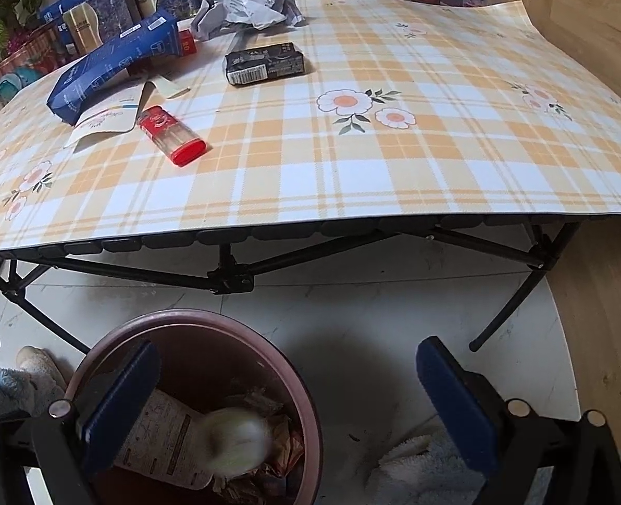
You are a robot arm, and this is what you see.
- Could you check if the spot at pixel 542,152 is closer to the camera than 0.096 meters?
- No
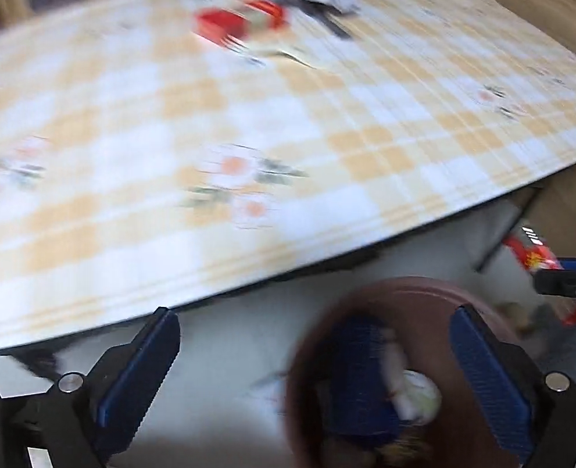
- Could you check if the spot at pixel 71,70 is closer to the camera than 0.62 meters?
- Yes
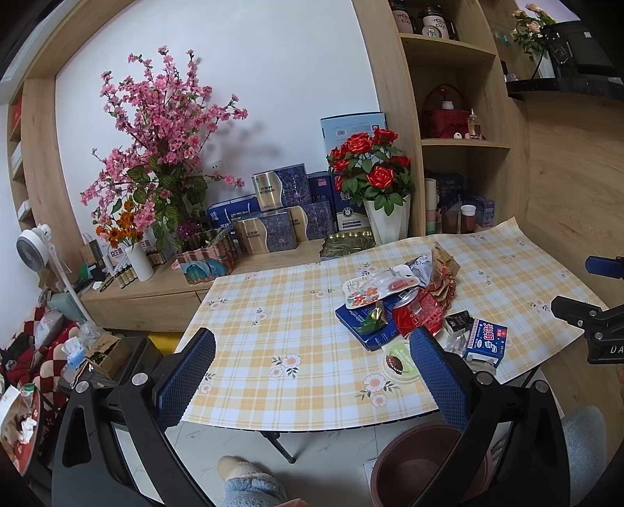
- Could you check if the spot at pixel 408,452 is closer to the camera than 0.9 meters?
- Yes
